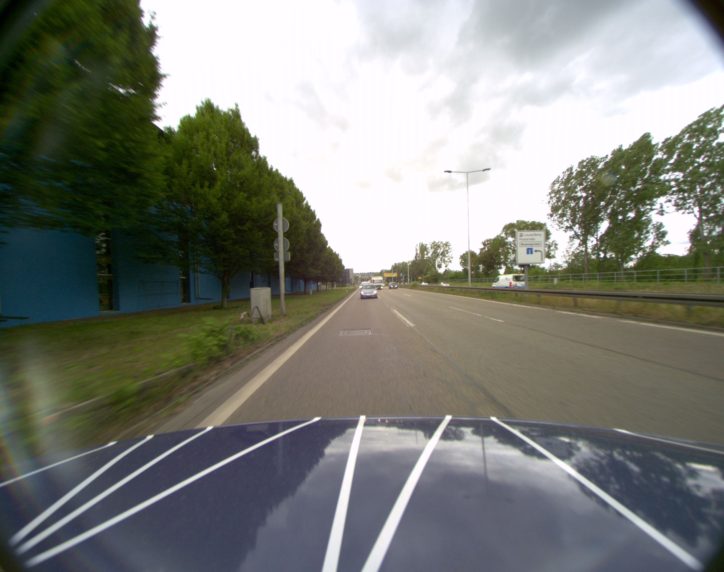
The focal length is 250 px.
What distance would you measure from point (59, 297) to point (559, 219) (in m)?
51.9

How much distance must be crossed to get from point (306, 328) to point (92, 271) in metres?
13.7

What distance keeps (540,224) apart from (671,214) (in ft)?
83.4

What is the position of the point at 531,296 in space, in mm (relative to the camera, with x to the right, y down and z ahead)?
(9226, 415, 13920)

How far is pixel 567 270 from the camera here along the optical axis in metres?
43.5

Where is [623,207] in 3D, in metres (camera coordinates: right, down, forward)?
(30.42, -9.47, 29.79)

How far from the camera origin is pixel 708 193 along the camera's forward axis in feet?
75.4

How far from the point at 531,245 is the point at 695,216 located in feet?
77.2

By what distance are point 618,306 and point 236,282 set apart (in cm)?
3229

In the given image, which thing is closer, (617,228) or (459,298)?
(459,298)

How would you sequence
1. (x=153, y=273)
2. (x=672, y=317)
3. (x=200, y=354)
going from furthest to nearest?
1. (x=153, y=273)
2. (x=672, y=317)
3. (x=200, y=354)

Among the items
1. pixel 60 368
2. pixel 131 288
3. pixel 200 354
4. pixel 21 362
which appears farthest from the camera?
pixel 131 288

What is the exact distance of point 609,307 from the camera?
382 inches

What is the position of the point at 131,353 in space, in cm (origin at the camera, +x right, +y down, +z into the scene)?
(-560, 156, 615)

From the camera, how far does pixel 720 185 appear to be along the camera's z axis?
20.9 m

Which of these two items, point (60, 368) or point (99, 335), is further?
point (99, 335)

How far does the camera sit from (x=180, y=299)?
21.0 metres

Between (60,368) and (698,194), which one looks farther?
(698,194)

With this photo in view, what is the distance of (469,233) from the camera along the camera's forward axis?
23.0m

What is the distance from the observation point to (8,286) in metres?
10.9

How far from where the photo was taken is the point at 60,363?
5787 millimetres

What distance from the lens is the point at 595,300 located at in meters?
10.1

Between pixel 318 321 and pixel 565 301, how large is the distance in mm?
11929
